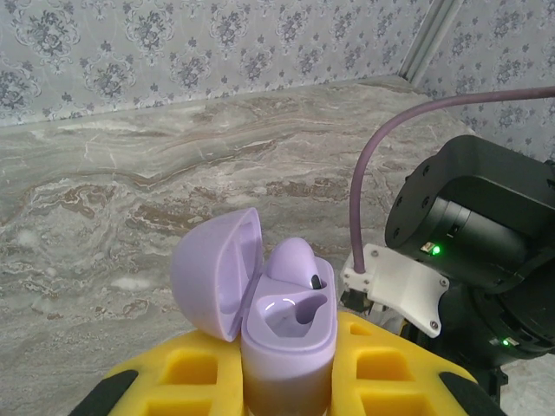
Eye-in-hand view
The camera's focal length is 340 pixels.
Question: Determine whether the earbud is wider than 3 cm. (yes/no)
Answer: No.

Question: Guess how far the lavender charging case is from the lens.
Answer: About 7.2 cm.

